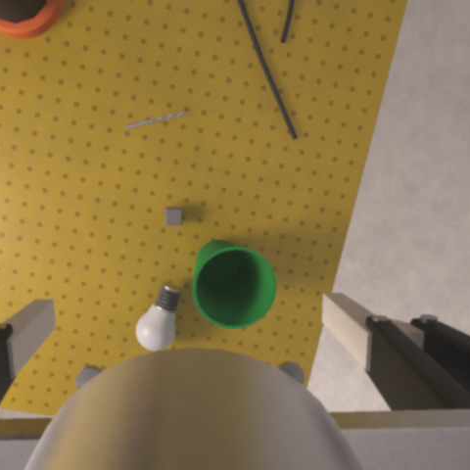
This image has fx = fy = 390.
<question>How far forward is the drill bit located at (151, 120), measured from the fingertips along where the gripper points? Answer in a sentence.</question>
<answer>The forward distance from the fingertips along the gripper's pointing direction to the drill bit located at (151, 120) is 291 millimeters.</answer>
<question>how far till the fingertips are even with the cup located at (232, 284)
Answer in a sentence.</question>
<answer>In the gripper's forward direction, the gap from the tips to the cup located at (232, 284) measures 277 millimeters.</answer>
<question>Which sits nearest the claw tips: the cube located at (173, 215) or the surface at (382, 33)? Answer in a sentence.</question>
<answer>Between the cube located at (173, 215) and the surface at (382, 33), the end effector is closest to the cube located at (173, 215).</answer>
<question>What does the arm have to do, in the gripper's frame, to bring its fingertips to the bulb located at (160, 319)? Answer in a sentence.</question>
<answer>The fingertips will meet the bulb located at (160, 319) after a gripper-frame move of 29 millimeters to the left, 105 millimeters down and 255 millimeters forward.</answer>
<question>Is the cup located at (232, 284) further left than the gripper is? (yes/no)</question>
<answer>no</answer>
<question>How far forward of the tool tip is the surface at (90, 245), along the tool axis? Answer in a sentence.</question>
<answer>The forward distance from the fingertips along the gripper's pointing direction to the surface at (90, 245) is 290 millimeters.</answer>
